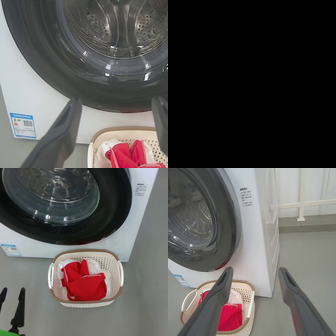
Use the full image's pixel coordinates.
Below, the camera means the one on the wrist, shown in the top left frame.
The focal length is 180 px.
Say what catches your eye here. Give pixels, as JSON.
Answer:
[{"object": "perforated steel drum", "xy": [119, 29]}]

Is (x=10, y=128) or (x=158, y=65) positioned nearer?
(x=158, y=65)

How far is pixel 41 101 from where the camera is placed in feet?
1.758

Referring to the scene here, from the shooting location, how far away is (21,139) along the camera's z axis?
598 mm

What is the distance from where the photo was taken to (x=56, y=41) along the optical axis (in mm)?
393

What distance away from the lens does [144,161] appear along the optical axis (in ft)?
1.557

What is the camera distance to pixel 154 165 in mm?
447

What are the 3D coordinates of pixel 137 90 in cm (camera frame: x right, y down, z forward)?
(12.9, 1.7, 43.0)

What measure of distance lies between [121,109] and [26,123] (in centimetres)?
30.4

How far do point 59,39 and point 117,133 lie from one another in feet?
0.969

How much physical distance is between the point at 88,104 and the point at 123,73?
0.402 ft

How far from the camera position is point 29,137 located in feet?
1.993

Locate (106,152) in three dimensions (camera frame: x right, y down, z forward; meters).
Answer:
(0.058, 0.176, 0.468)

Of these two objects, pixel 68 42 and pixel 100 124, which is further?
pixel 100 124

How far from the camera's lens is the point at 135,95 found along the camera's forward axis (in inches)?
17.07

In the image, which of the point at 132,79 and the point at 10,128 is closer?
the point at 132,79

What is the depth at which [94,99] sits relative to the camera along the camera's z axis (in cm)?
46.1

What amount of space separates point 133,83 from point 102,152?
7.68 inches
